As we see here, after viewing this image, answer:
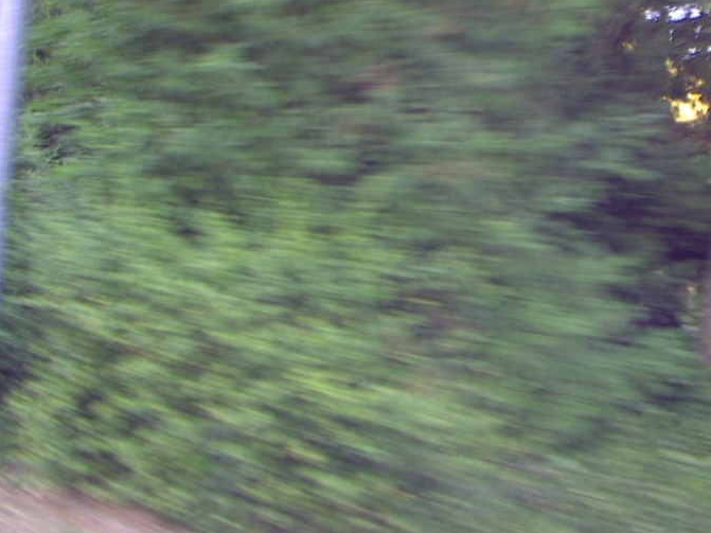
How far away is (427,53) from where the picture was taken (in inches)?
193

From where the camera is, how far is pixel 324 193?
4955mm

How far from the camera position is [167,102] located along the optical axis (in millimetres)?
5354

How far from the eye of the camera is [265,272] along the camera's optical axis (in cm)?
454

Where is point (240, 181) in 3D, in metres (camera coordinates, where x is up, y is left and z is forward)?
(0.39, 0.54, 5.00)

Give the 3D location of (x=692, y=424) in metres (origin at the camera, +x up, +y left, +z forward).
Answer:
(-0.87, -1.92, 5.82)

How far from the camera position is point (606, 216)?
22.3ft

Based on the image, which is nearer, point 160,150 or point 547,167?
point 160,150

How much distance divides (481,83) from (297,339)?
55.5 inches

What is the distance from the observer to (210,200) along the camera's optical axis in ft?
17.0

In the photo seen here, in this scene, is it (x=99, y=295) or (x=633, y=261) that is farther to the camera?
(x=633, y=261)

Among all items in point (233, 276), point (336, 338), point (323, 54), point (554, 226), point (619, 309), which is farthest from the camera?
point (619, 309)

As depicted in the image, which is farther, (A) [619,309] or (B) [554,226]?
(A) [619,309]

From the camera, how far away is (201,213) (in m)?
5.17

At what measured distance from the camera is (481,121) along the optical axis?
5449mm

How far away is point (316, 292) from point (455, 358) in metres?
0.89

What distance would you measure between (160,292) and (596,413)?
2.26 meters

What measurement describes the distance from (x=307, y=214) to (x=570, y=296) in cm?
153

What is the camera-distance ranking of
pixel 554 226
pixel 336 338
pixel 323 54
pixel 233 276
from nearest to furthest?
pixel 336 338 → pixel 233 276 → pixel 323 54 → pixel 554 226

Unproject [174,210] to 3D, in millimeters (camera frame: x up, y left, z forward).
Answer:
(264, 857, 5133)

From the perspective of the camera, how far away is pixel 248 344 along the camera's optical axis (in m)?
4.46

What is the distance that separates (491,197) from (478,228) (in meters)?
0.54

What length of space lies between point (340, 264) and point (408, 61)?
1197 millimetres
